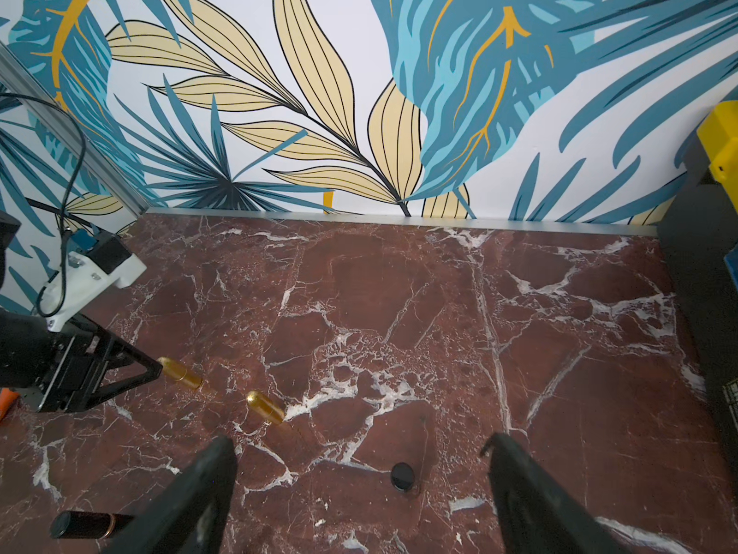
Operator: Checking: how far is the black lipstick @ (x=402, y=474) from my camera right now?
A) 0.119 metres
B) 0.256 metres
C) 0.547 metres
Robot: B)
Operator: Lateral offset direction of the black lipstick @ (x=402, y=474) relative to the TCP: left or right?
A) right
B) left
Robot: A)
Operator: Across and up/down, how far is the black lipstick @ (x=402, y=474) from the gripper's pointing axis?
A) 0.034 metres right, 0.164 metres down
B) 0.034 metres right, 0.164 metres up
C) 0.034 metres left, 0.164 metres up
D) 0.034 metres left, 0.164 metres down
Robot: A)
